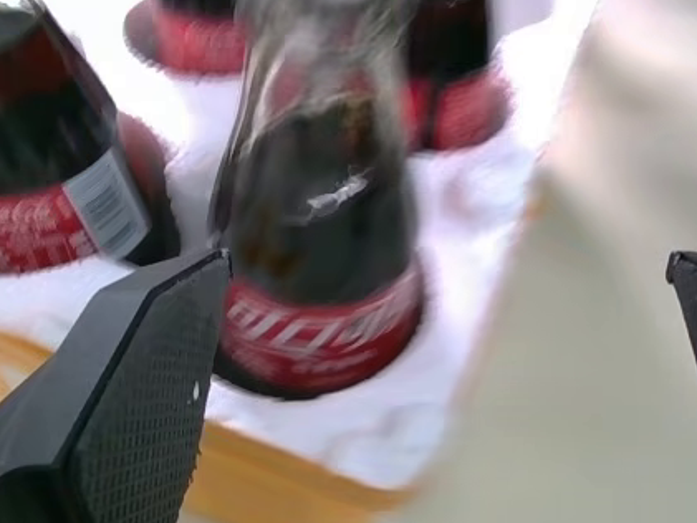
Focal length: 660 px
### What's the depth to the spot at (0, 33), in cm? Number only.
15.1

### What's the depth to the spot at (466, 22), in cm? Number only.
19.3

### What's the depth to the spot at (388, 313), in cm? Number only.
14.9

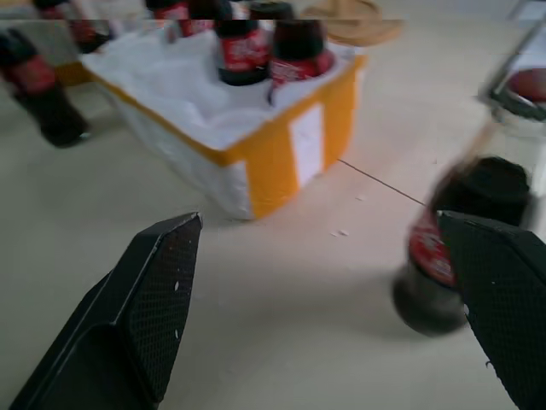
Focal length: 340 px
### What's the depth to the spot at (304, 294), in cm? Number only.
25.6

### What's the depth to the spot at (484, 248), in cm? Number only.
8.0

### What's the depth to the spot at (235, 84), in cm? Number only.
34.6

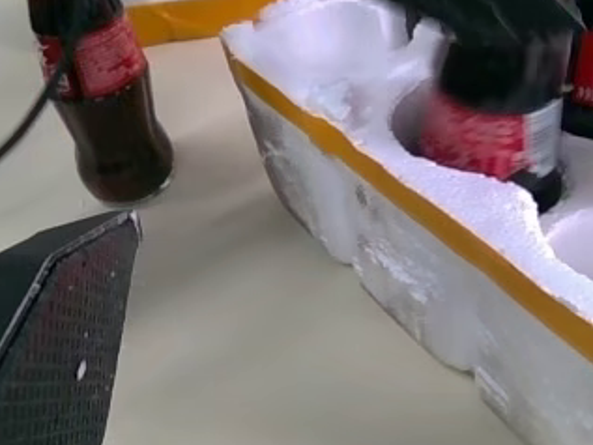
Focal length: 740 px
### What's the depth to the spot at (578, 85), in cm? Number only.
30.3

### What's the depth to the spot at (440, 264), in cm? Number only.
26.6

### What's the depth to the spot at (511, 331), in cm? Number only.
24.2

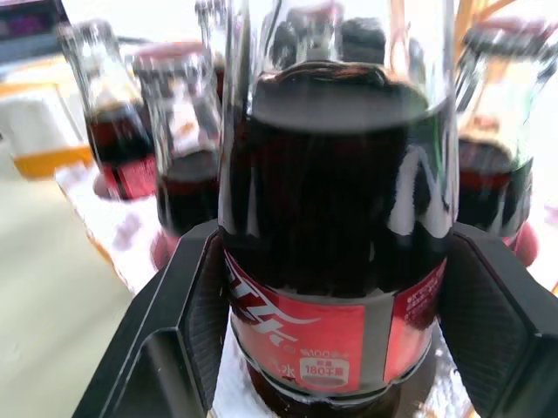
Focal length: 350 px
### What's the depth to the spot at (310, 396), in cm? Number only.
7.7

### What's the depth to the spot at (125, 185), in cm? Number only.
20.9

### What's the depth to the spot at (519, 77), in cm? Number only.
11.0

